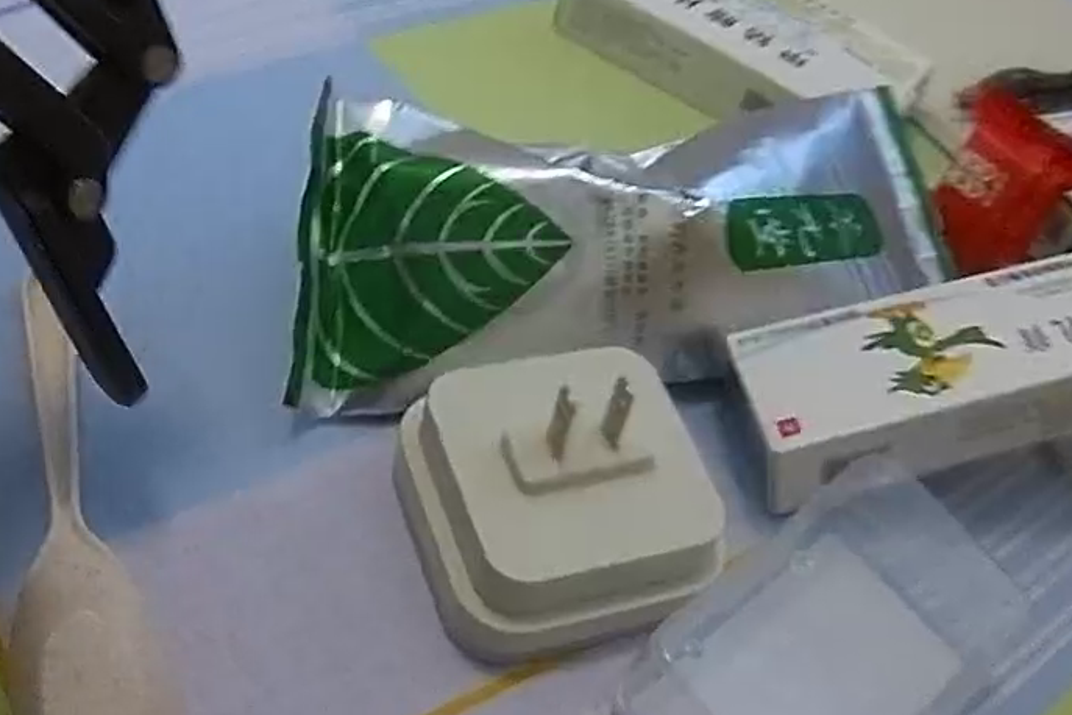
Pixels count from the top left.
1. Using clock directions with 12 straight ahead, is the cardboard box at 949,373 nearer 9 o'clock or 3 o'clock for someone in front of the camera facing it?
9 o'clock
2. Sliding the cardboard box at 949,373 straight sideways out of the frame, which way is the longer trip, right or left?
Left
